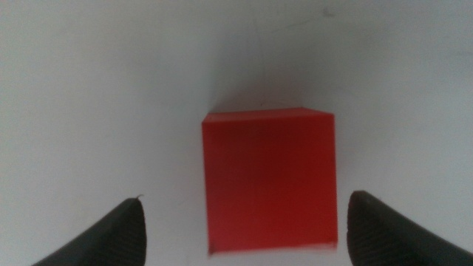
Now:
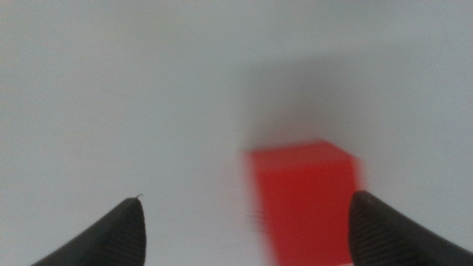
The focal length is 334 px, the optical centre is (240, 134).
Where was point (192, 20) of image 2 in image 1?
out of view
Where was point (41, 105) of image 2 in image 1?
out of view
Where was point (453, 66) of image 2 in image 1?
out of view
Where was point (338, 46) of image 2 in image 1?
out of view
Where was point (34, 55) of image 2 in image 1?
out of view
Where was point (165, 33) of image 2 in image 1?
out of view
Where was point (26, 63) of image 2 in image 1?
out of view
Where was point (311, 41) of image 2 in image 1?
out of view
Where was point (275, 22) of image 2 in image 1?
out of view
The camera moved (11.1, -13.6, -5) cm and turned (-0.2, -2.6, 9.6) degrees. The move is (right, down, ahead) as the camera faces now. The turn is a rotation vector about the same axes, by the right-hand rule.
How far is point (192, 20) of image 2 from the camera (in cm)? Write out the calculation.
In image 1: out of view, so can't triangulate
Depth ≈ 18.7 cm
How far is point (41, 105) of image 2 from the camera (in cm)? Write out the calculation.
In image 1: out of view, so can't triangulate
Depth ≈ 19.5 cm
